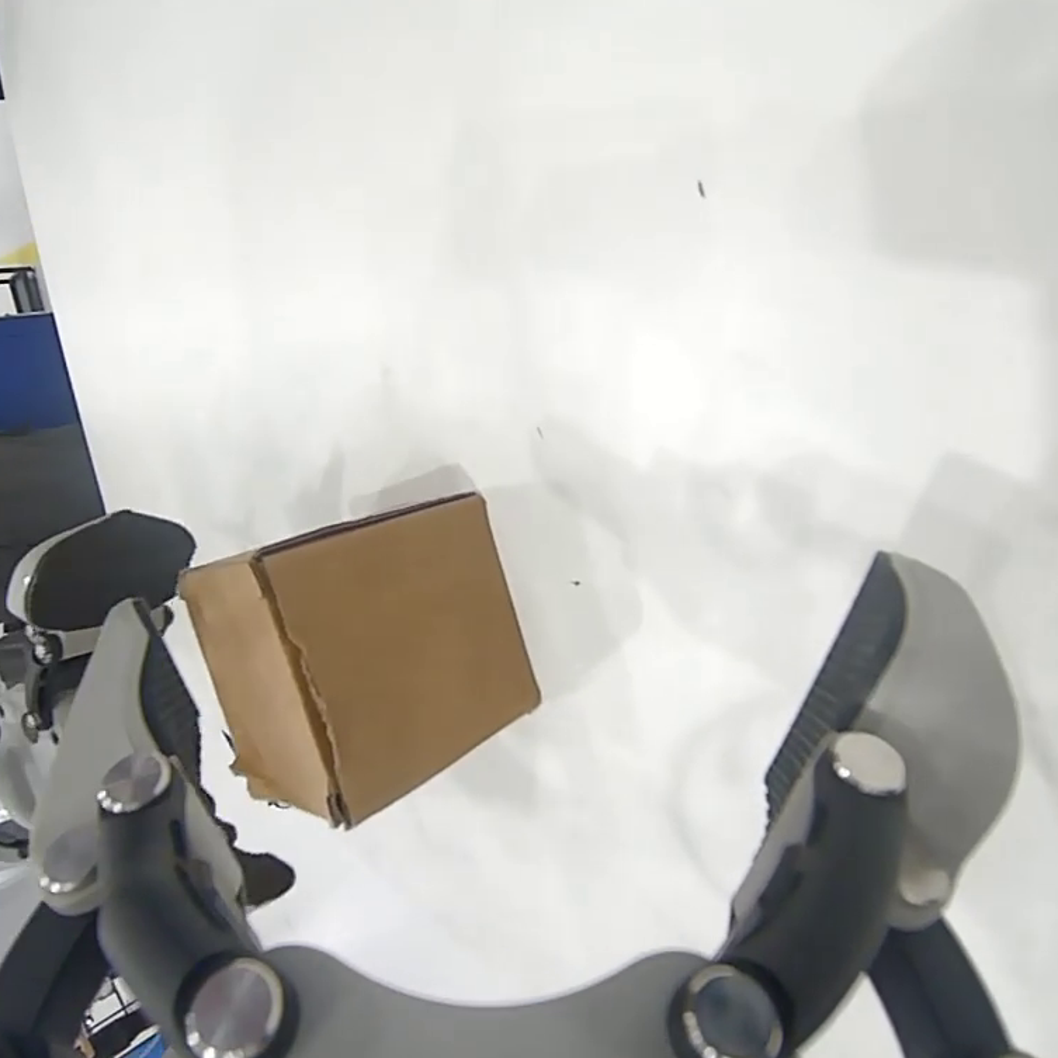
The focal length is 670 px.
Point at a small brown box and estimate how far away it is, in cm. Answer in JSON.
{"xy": [363, 651], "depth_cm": 19.3}
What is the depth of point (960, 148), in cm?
11.4
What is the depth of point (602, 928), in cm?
25.1
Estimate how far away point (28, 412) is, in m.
1.040
